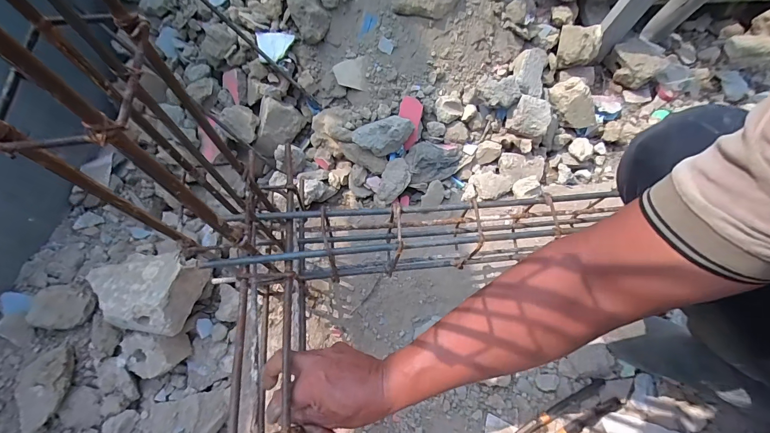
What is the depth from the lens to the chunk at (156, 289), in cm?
59.0
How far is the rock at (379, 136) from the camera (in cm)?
73.2
